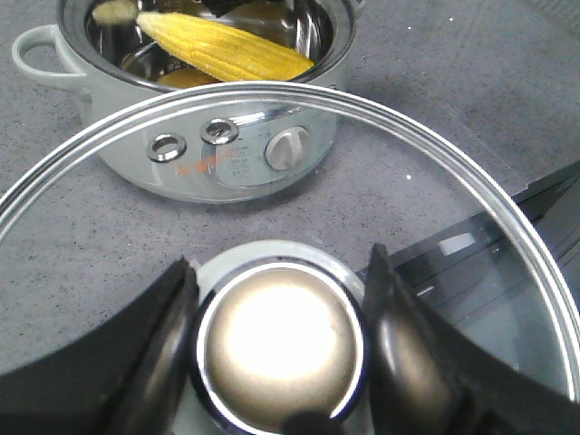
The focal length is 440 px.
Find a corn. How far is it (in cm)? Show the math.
Position in the image: (228, 53)
Edges: (214, 76), (229, 26)
Apparent span = √((229 - 214)² + (76 - 26)²) = 52 px
Actual span ≈ 4.9 cm
Distance from the camera = focal length · actual span / apparent span = 440 · 4.9 / 52 = 41.5 cm
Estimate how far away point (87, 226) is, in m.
0.382
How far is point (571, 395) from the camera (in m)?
0.154
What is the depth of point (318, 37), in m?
0.421
